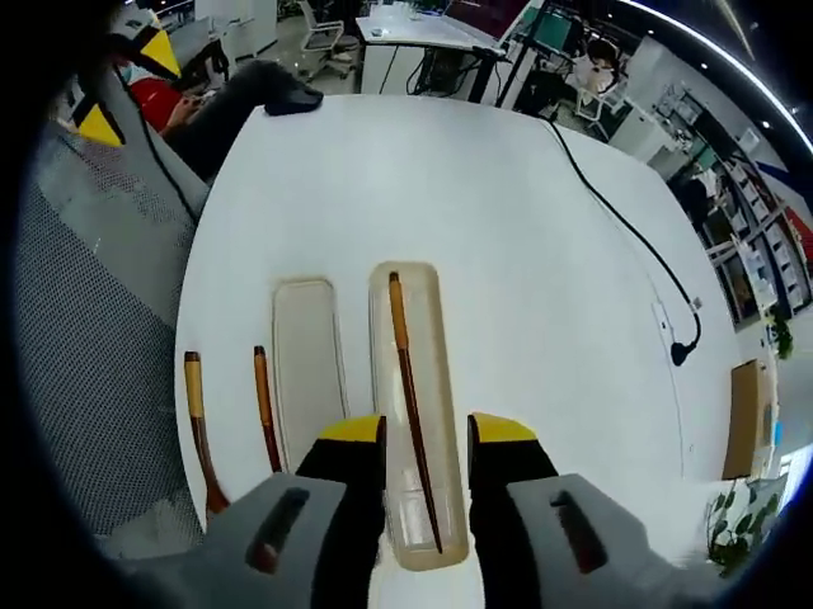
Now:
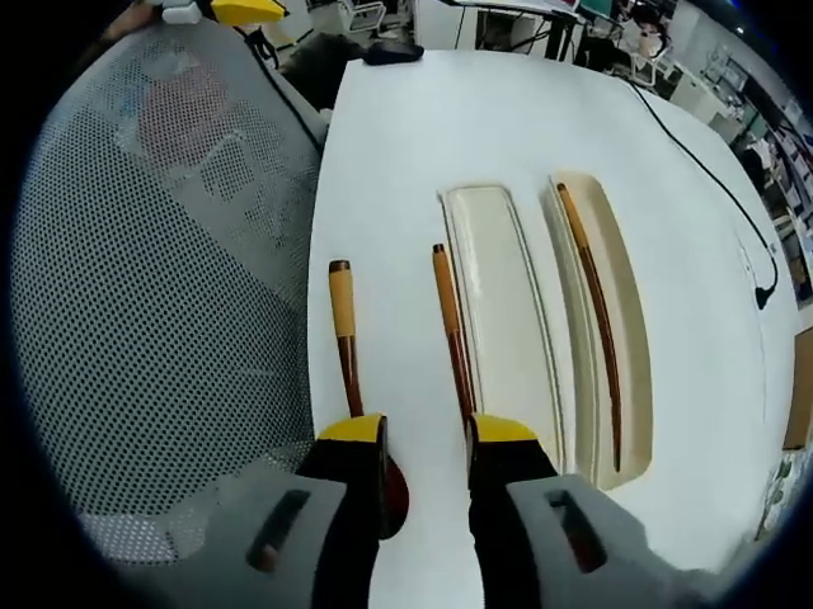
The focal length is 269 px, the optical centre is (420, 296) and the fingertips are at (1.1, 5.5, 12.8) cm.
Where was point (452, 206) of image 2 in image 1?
[277, 303]
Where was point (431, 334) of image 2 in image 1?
[252, 424]
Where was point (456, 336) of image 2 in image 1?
[269, 428]
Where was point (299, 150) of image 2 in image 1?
[174, 224]
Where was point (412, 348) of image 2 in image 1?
[243, 435]
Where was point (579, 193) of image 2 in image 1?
[415, 281]
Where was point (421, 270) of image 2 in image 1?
[249, 366]
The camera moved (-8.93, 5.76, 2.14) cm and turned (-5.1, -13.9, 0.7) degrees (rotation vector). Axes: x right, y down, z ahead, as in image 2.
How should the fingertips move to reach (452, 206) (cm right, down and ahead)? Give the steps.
Match in image 1: (277, 303)
Lens distortion: too large to triangulate
Depth ≈ 19.9 cm
Right of the camera ≈ 2.5 cm
Down from the camera ≈ -7.0 cm
Offset = (right, down, depth) - fingertips = (2.5, -7.0, 19.9) - (1.1, 5.5, 12.8) = (1.4, -12.5, 7.1) cm
Would closing now pinch that exact spot? no
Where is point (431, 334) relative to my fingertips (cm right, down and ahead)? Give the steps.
Match in image 1: (252, 424)
Lens distortion: too large to triangulate
Depth ≈ 16.7 cm
Right of the camera = (x - centre x) · depth / focal length = (431 - 420) · 16.7 / 269 = 0.7 cm
Down from the camera = (y - centre y) · depth / focal length = (334 - 296) · 16.7 / 269 = 2.4 cm
Offset = (right, down, depth) - fingertips = (0.7, 2.4, 16.7) - (1.1, 5.5, 12.8) = (-0.4, -3.1, 3.9) cm
Would closing now pinch that exact spot? no
